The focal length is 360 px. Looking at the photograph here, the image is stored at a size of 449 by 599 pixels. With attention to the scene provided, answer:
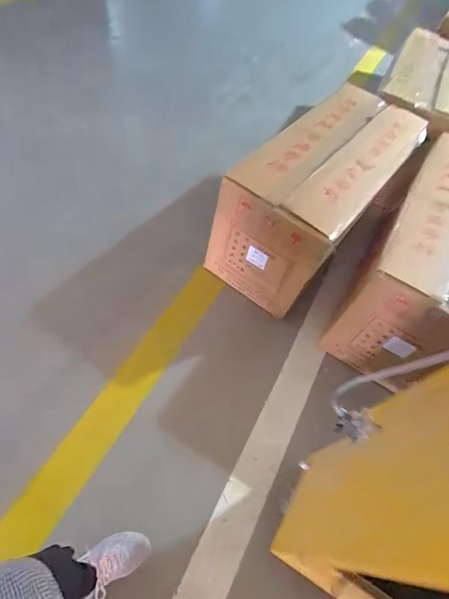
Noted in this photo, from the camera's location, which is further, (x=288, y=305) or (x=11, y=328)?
(x=288, y=305)

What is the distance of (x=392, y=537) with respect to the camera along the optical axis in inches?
32.57

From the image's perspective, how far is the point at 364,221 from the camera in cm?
185.7

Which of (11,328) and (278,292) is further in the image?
(278,292)

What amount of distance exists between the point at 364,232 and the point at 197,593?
5.438 ft

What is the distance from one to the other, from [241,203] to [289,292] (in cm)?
40.6

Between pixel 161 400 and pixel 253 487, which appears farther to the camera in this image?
pixel 161 400

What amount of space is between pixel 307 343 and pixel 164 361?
1.936 ft

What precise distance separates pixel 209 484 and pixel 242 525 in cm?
16.4

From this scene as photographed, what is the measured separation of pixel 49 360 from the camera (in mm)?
1240

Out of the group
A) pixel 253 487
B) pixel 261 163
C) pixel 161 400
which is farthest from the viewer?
pixel 161 400

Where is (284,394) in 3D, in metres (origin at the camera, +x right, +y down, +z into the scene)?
(0.226, 0.359, 1.356)

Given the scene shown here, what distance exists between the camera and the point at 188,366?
1.458 metres

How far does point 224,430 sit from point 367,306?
2.643 feet

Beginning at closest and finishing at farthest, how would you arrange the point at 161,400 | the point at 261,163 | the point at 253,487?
the point at 253,487, the point at 261,163, the point at 161,400

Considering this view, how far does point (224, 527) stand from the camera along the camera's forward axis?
110.3 centimetres

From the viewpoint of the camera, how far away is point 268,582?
1.081 m

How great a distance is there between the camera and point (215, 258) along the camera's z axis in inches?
59.16

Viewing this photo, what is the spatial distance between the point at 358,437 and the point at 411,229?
0.748m

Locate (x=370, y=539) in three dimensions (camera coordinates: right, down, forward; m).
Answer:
(0.344, 0.566, 0.847)

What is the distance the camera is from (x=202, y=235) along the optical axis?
1651 mm

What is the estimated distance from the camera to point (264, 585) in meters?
1.077

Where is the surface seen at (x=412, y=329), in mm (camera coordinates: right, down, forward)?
(612, 99, 1171)
